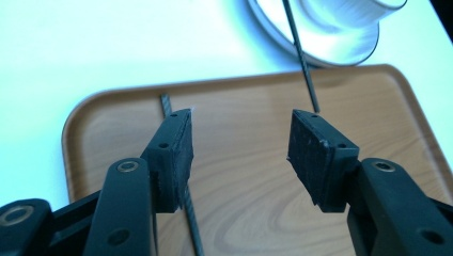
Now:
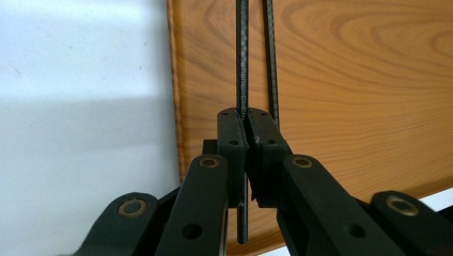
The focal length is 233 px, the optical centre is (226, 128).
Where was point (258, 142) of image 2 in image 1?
on the gripper
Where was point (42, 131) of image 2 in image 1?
out of view
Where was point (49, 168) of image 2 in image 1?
out of view
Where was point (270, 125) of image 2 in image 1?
on the gripper
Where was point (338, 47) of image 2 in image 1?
[281, 239]
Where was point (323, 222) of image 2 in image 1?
on the gripper
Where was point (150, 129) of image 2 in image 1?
out of view
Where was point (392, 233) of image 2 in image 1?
on the gripper
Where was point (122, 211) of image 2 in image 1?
on the gripper
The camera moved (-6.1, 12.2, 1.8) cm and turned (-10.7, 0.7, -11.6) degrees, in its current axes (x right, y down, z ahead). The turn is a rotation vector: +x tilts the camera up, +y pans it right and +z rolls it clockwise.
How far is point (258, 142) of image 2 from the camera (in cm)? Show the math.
Match in image 1: it moves with the camera, so can't triangulate
Estimated depth: about 8.1 cm
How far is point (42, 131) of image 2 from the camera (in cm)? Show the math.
Match in image 1: out of view, so can't triangulate
Estimated depth: about 10.3 cm
